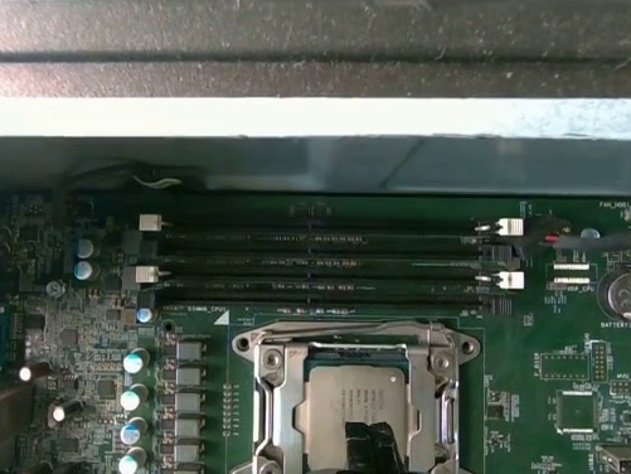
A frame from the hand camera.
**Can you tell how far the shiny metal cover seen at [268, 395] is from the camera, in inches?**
Approximately 8 inches.

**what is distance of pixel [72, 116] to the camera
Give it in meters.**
Approximately 0.06 meters.

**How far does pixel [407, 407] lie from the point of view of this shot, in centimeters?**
Approximately 20 centimeters.

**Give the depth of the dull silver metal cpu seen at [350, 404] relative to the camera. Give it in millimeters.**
Approximately 202 millimeters.

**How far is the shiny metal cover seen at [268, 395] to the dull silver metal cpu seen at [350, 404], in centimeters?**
Approximately 3 centimeters.

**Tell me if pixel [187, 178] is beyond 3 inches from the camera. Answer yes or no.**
Yes.

